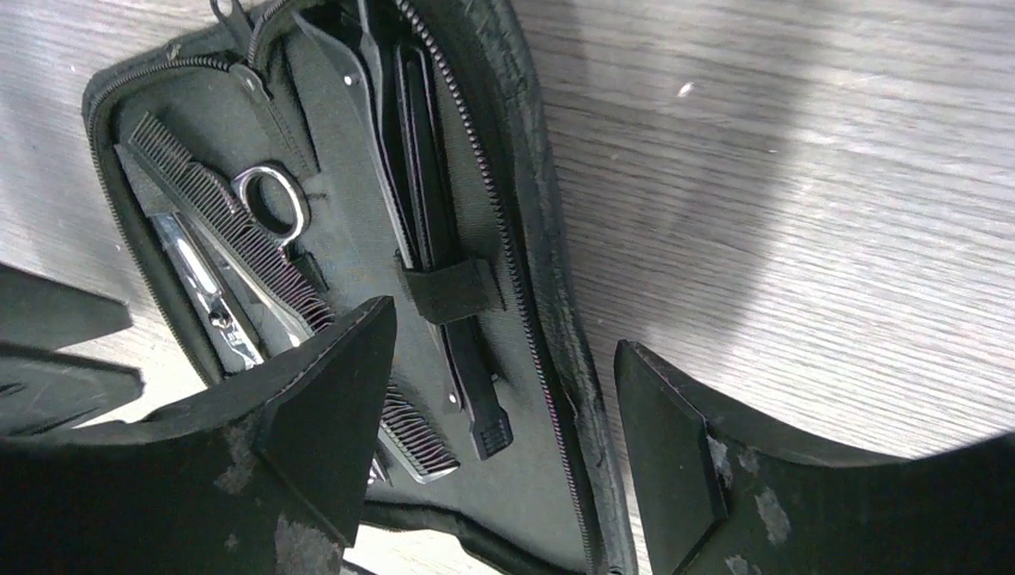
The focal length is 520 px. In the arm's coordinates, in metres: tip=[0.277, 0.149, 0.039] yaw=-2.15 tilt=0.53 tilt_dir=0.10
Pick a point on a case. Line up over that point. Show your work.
Case: at (544, 301)
Going straight down, the gripper lands at: (500, 347)
Offset right in the image ≈ 0.016 m
Offset up in the image ≈ 0.023 m
Image right, in the arm's axes = (cos(yaw), sin(yaw)) = (cos(-2.15), sin(-2.15)) = (-0.547, -0.837)
Image up, in the arm's axes = (-sin(yaw), cos(yaw)) = (0.837, -0.547)
Move = offset right × image right + offset up × image up = 0.016 × (-0.547, -0.837) + 0.023 × (0.837, -0.547) = (0.010, -0.026) m
Target = tip + move = (0.277, 0.149) + (0.010, -0.026) = (0.287, 0.123) m
Length of the move = √(0.010² + (-0.026)²) = 0.028 m
Lined up before the move (within 0.02 m)? 0.028 ≥ 0.02, so no
